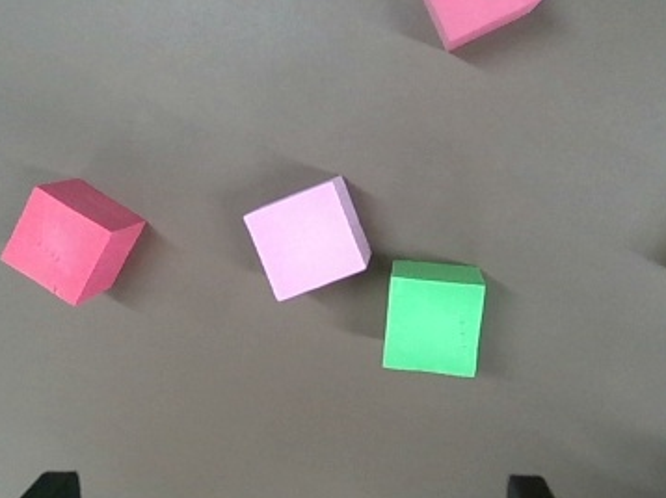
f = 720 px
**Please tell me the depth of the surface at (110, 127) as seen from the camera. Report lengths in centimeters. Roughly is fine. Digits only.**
53

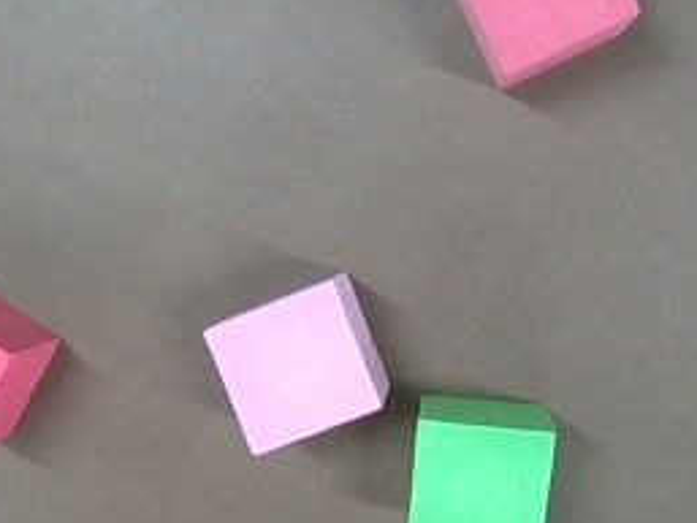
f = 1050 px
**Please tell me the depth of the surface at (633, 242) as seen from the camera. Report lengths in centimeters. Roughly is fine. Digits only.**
50

